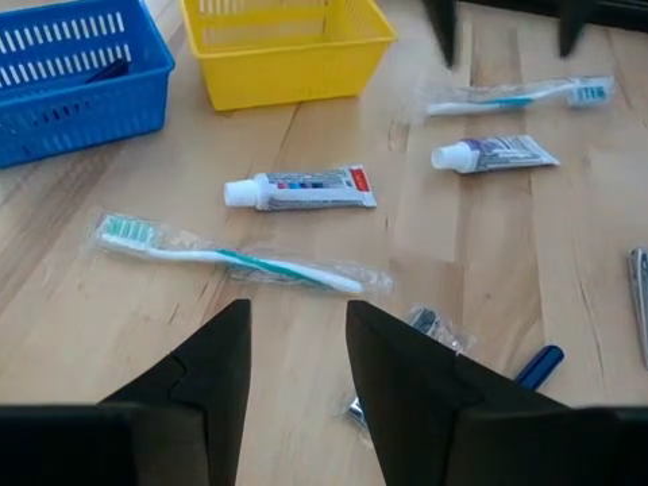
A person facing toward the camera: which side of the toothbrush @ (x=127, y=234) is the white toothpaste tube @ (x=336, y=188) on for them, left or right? left
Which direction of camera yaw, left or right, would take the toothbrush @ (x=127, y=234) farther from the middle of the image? right
